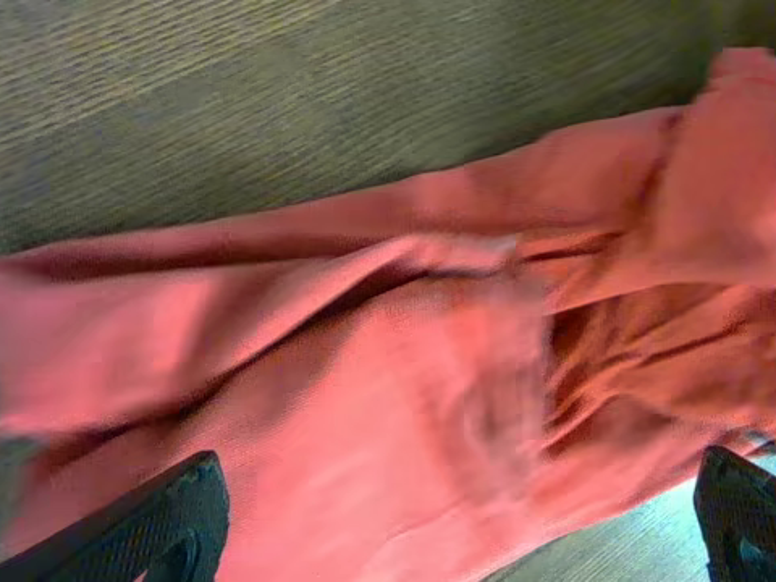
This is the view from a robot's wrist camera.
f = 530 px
gap fingertips the red garment at pixel column 519, row 341: 131 millimetres
